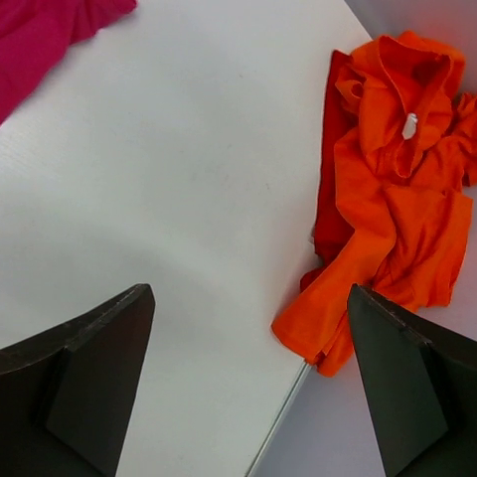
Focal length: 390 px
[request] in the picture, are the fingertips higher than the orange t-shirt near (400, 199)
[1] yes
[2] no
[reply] [2] no
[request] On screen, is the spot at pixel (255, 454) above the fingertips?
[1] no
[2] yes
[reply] [1] no
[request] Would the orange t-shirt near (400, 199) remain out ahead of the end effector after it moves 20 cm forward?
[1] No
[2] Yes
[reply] [2] Yes
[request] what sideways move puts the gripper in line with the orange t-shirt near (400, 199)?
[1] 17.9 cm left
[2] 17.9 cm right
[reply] [2] 17.9 cm right
